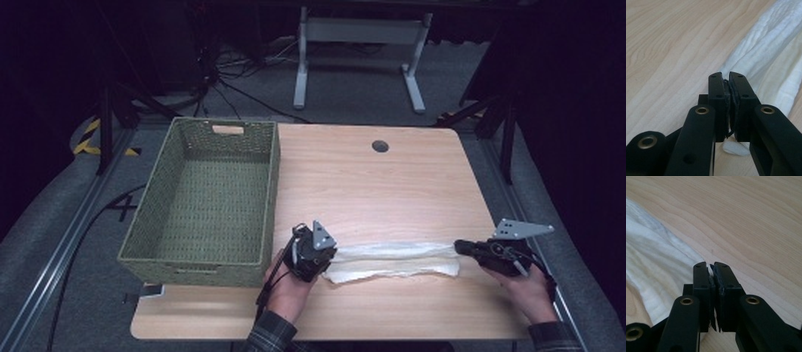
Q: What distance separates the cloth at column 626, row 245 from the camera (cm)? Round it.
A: 17 centimetres
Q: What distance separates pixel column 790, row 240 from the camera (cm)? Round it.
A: 20 centimetres
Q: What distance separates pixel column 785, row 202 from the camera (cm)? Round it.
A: 24 centimetres
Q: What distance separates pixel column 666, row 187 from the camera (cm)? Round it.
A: 24 centimetres
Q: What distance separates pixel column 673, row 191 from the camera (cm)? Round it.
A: 24 centimetres
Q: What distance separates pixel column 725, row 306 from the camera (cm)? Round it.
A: 8 centimetres
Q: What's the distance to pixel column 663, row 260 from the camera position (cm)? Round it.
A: 16 centimetres
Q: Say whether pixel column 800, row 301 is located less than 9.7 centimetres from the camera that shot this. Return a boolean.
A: false
